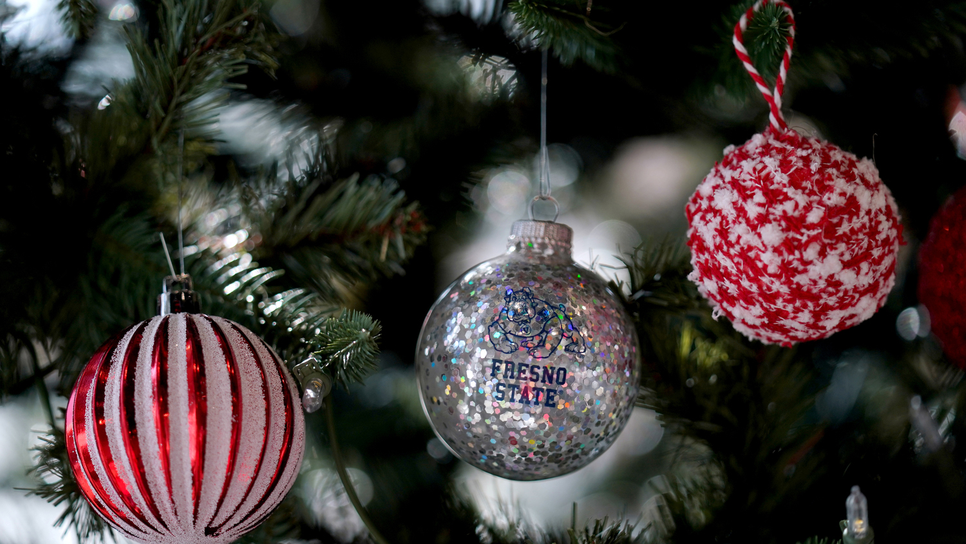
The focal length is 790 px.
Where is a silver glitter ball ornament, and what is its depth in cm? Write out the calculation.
Location: (529, 360)
Edge pixels: (519, 478), (540, 221)
Apparent size = √((540 − 519)² + (478 − 221)²) = 258 px
Actual size ≈ 9.2 cm
Distance from the camera = focal length × actual size ÷ apparent size = 790 × 9.2 ÷ 258 = 28.2 cm
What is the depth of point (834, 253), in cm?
26.1
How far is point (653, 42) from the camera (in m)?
0.340
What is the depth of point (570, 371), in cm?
27.3
